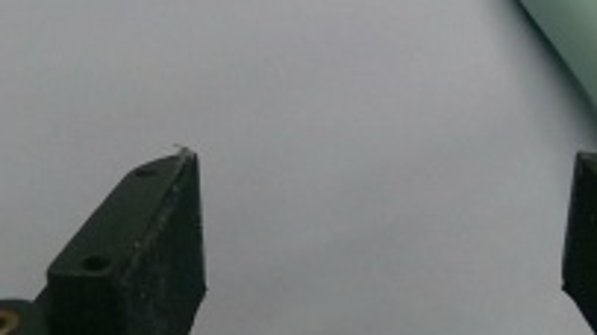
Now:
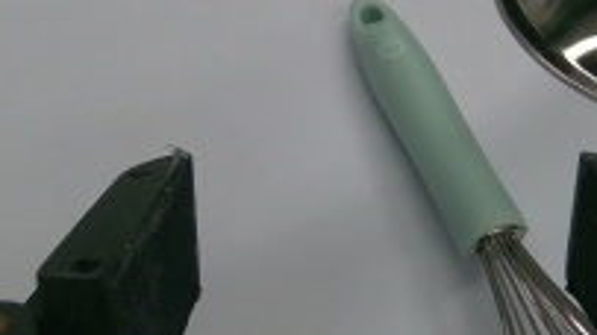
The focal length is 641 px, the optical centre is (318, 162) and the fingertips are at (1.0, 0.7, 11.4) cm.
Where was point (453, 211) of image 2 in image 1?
out of view
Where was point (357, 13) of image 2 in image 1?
out of view
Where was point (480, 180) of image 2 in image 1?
out of view
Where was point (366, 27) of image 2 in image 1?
out of view
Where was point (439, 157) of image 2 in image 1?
[596, 42]
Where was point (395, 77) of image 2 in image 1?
out of view
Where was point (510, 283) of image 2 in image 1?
out of view
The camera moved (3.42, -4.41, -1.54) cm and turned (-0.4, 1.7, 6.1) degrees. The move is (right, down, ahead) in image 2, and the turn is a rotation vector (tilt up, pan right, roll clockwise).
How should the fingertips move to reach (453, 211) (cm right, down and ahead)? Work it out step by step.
In image 1: out of view, so can't triangulate
Depth by eye ≈ 20.1 cm
Right of the camera = (x − centre x) × depth ÷ focal length = (453 − 318) × 20.1 ÷ 641 = 4.2 cm
Down from the camera = (y − centre y) × depth ÷ focal length = (211 − 162) × 20.1 ÷ 641 = 1.5 cm
From the fingertips = (right, down, depth) − fingertips = (4.2, 1.5, 20.1) − (1.0, 0.7, 11.4) = (3.2, 0.8, 8.7) cm
Is that point where the fingertips would close? no
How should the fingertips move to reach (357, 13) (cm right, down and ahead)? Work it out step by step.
In image 1: out of view, so can't triangulate
Depth by eye ≈ 26.1 cm
Right of the camera = (x − centre x) × depth ÷ focal length = (357 − 318) × 26.1 ÷ 641 = 1.6 cm
Down from the camera = (y − centre y) × depth ÷ focal length = (13 − 162) × 26.1 ÷ 641 = -6.1 cm
From the fingertips = (right, down, depth) − fingertips = (1.6, -6.1, 26.1) − (1.0, 0.7, 11.4) = (0.6, -6.8, 14.7) cm
Is that point where the fingertips would close? no
